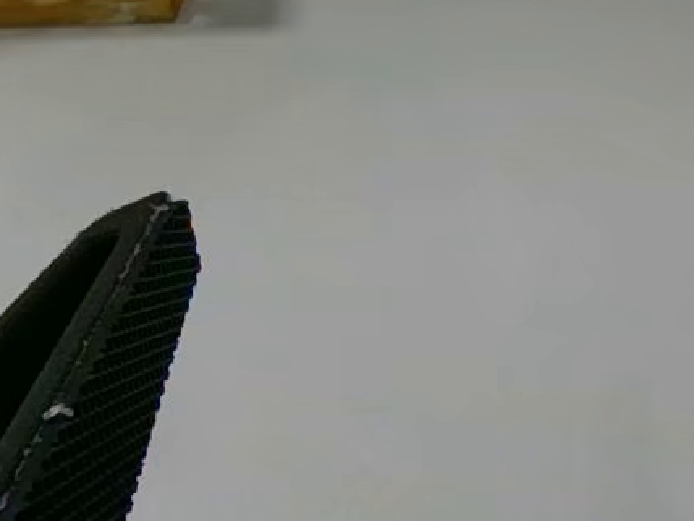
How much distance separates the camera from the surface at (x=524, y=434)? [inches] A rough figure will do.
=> 13
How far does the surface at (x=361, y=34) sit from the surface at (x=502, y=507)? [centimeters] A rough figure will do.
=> 32
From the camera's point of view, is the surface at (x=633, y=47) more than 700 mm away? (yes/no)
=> No.
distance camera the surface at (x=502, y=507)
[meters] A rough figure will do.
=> 0.32
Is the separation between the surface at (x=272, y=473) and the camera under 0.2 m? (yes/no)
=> No.
